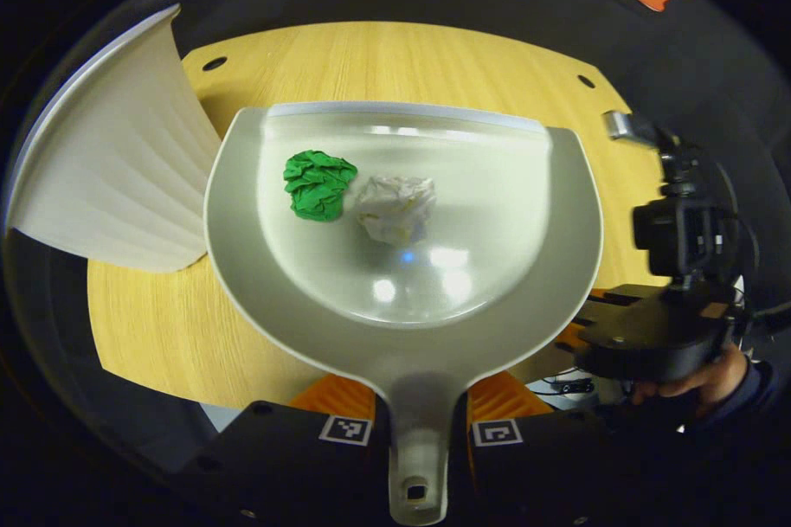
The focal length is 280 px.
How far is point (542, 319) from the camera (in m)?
0.118
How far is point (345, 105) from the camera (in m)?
0.141
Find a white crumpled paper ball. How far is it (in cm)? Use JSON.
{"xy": [395, 208], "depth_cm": 14.6}
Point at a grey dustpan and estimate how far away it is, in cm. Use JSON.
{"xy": [238, 267], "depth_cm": 10.8}
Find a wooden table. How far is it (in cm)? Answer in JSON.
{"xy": [401, 60], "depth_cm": 37.3}
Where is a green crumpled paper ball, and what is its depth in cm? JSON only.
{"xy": [319, 183], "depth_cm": 13.9}
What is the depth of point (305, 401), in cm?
8.0
